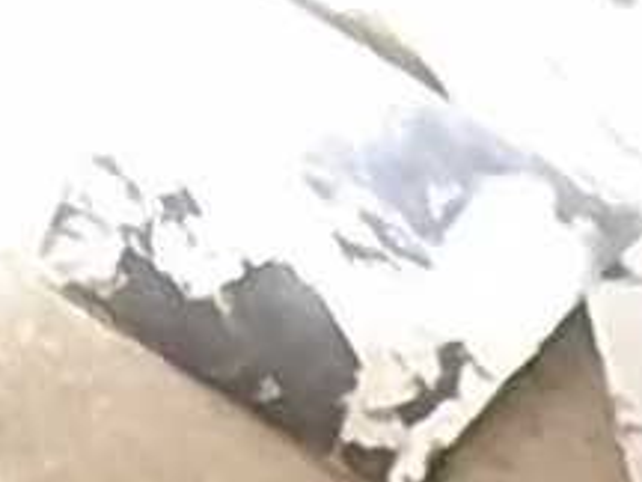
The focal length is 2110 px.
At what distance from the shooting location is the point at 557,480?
0.54 meters

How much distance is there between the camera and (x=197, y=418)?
0.56m

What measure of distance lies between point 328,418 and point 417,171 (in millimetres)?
67

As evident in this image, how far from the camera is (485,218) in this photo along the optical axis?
0.54 meters

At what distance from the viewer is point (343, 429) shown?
54.6 centimetres

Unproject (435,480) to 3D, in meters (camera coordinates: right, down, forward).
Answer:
(0.030, 0.062, 0.548)

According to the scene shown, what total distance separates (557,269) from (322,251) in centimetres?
6.3

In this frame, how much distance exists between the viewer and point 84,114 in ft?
1.90

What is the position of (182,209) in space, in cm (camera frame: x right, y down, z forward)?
(-3.6, -0.8, 56.6)

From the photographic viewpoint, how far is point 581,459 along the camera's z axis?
54.2 centimetres

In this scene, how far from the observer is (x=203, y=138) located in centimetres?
56.8

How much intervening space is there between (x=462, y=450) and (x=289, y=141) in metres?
0.09

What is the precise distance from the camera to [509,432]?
21.48 inches

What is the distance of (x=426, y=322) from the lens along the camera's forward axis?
543 mm

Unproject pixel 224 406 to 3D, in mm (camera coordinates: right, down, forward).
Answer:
(-25, 43, 560)

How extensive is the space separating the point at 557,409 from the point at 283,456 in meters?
0.07
